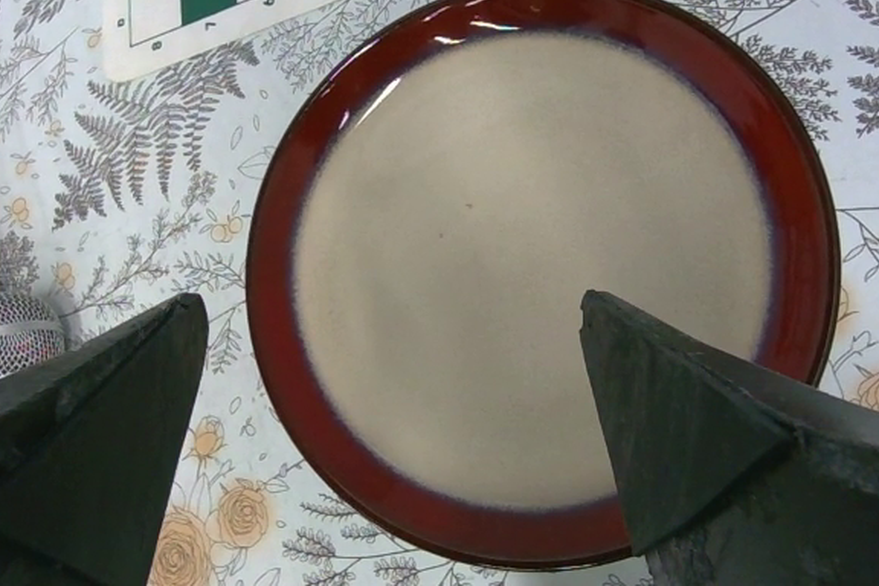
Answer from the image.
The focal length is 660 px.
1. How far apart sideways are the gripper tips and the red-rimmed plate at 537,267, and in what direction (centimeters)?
Should be 5.2 centimetres right.
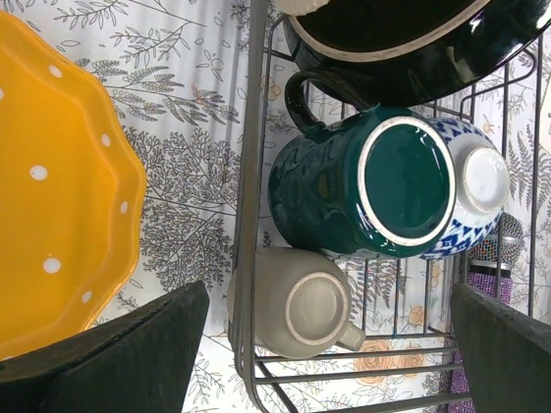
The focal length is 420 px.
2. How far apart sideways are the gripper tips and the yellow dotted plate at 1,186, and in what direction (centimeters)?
Should be 16.9 centimetres left.
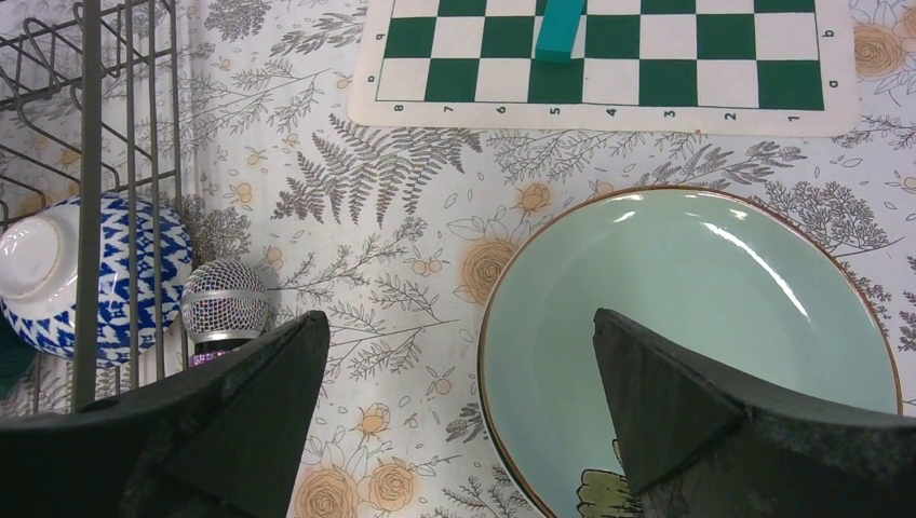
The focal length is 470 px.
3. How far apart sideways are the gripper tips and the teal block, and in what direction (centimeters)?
Should be 6.9 centimetres right.
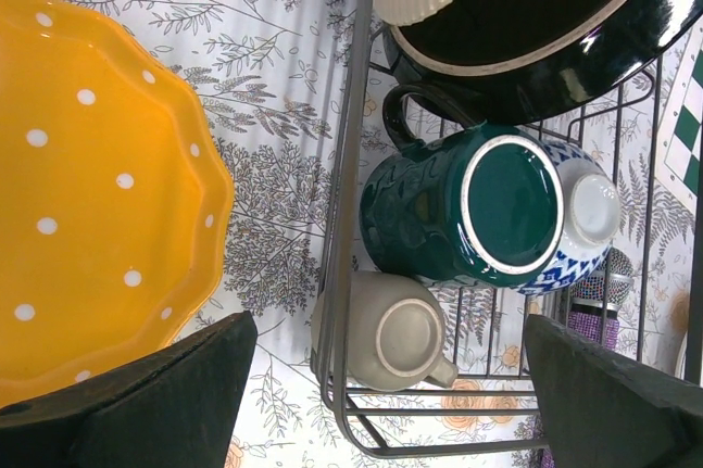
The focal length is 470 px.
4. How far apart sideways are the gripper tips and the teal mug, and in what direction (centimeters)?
Should be 4.0 centimetres right.
